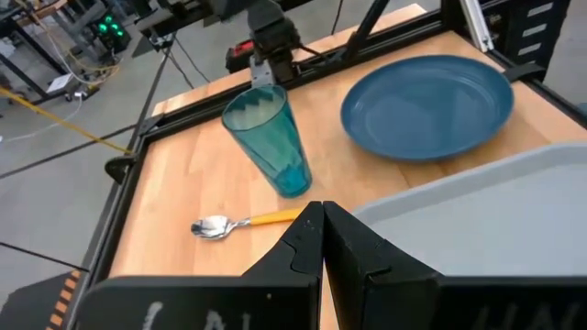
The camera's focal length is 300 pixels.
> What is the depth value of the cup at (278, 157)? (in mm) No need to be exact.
roughly 387 millimetres
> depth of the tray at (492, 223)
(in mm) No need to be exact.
roughly 339 millimetres
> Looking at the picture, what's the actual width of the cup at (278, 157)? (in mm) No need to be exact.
roughly 71 millimetres
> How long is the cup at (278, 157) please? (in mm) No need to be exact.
roughly 160 millimetres
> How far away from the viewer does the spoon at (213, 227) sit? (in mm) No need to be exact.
roughly 454 millimetres
